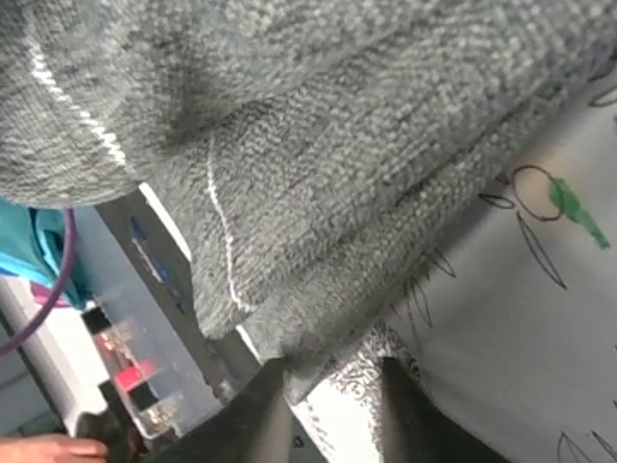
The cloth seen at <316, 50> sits 0.089 m from the gripper's fingertips.
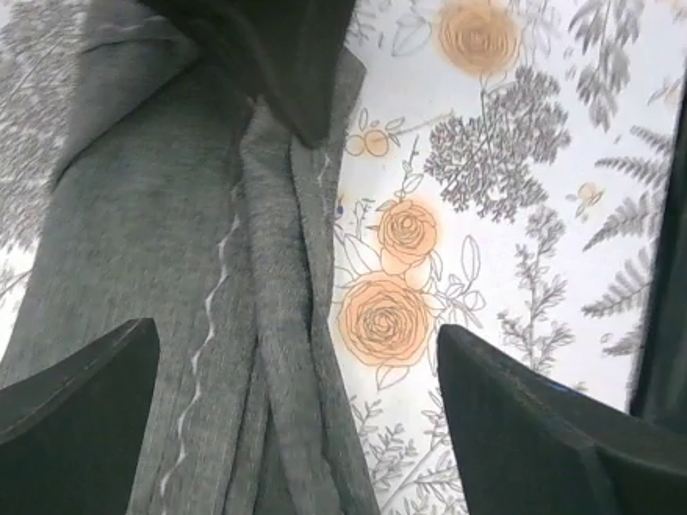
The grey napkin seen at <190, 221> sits 0.112 m from the gripper's fingertips.
